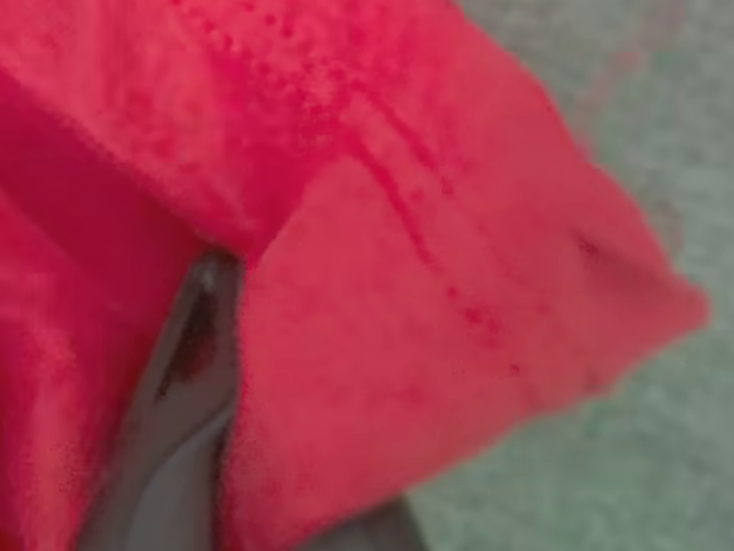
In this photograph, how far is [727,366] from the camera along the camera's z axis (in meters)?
0.104

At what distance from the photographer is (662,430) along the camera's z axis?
4.13 inches

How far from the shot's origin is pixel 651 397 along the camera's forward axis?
0.104m

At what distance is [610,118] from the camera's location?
0.320 feet

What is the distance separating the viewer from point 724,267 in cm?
10.2

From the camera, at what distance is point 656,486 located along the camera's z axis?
0.106 meters

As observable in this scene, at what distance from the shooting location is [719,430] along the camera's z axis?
0.106 m

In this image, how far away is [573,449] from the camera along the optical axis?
0.342ft
